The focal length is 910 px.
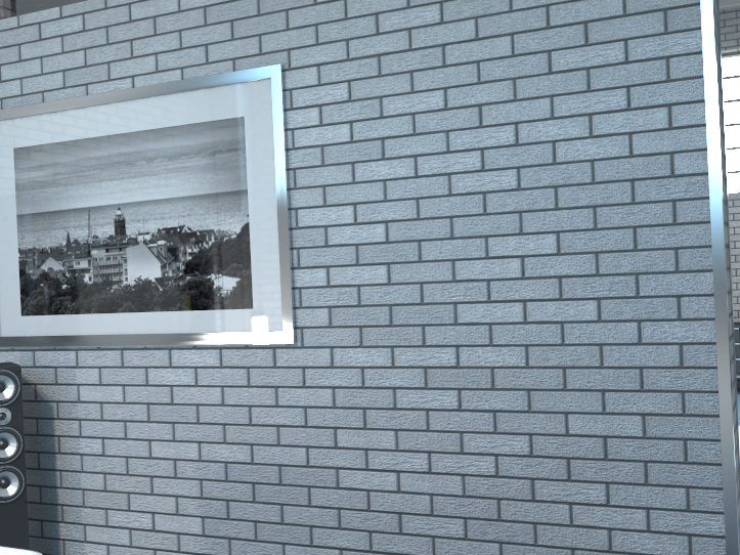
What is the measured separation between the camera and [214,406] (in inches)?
136

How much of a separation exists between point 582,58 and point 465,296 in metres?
0.84

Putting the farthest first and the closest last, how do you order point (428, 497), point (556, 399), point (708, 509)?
point (428, 497) > point (556, 399) > point (708, 509)

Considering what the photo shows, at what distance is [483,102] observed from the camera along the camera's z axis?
2980 millimetres

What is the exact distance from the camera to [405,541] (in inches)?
123

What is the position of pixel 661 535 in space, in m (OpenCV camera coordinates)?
(0.89, 0.78, 2.77)

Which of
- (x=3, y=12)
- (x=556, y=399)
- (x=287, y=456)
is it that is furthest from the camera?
(x=3, y=12)

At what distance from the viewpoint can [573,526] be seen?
2.89 m

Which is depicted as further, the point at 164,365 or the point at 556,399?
the point at 164,365

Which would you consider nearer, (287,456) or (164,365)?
(287,456)

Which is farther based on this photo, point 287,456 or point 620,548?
point 287,456

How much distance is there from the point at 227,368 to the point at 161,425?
0.39 metres

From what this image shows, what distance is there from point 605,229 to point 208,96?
1555 mm

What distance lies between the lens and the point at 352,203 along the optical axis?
3.18 metres

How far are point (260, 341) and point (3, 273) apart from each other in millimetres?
1304

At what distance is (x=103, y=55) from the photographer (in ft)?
11.9

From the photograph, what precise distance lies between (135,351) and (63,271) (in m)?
0.47

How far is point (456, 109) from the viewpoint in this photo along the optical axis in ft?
9.90

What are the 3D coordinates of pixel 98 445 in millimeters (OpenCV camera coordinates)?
(-1105, 686, 3685)

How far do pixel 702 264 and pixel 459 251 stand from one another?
0.76m

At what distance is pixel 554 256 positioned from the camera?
2894mm

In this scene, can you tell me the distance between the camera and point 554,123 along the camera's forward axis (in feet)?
9.46

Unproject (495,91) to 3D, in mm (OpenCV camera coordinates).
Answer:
(410, -605, 2962)
